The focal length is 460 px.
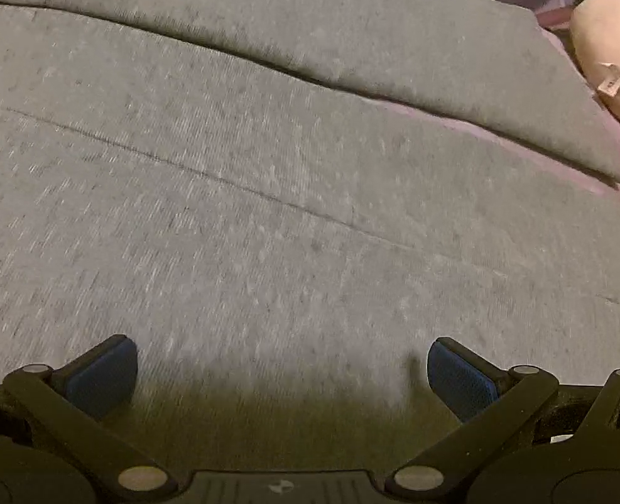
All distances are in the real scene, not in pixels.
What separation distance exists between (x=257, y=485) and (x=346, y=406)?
102 millimetres

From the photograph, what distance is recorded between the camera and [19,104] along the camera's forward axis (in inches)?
6.53

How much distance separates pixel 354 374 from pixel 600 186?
0.800ft

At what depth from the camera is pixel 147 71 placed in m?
0.199

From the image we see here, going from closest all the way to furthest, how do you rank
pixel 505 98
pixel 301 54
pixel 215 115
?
pixel 215 115
pixel 301 54
pixel 505 98

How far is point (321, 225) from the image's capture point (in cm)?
18.9

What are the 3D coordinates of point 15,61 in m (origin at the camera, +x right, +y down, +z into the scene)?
(-0.136, -0.087, 0.175)

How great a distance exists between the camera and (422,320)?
0.183m

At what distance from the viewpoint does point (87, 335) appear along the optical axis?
0.445ft

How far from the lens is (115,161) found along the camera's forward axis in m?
0.170

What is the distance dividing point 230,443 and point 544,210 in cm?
21.1

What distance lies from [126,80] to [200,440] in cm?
15.4

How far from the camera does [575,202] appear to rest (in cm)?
26.4

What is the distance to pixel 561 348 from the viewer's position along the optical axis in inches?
7.97

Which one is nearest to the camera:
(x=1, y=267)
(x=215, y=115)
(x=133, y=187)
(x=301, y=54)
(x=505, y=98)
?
(x=1, y=267)

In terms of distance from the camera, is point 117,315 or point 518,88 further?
point 518,88

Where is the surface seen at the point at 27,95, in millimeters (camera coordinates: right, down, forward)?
(-121, -66, 169)

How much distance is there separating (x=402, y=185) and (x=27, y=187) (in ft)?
0.529

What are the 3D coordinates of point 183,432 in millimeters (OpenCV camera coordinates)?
(-38, 55, 133)

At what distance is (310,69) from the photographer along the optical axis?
0.786 ft

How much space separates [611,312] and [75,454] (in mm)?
266

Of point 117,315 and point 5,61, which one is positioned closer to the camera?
point 117,315
